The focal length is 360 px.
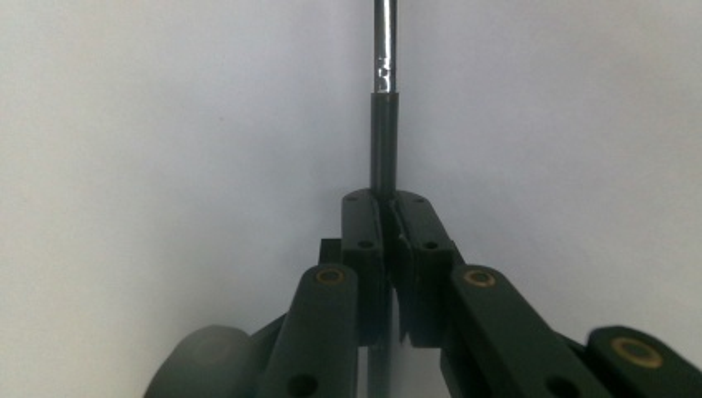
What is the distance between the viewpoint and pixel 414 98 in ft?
0.373

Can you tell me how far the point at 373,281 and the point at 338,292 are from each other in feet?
0.038

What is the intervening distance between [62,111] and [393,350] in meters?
0.133

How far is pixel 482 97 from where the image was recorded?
0.113 m

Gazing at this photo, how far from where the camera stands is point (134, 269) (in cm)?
12.4

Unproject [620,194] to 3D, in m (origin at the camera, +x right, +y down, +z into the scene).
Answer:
(0.087, -0.002, 0.114)

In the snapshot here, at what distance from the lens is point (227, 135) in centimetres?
11.7

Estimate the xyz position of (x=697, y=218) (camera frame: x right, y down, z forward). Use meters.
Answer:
(0.111, 0.006, 0.114)

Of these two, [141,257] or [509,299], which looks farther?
[141,257]

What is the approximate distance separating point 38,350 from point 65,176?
0.065 m

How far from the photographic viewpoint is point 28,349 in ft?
0.423

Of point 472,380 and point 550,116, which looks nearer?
point 472,380

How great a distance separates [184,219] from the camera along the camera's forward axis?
0.397ft

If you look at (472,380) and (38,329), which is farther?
(38,329)

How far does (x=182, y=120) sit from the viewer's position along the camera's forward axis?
0.385 feet

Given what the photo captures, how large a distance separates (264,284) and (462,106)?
3.45 inches

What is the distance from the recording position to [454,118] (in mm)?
114

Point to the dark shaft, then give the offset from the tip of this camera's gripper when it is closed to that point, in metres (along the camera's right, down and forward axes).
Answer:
(381, 140), offset (-0.001, -0.022, -0.026)
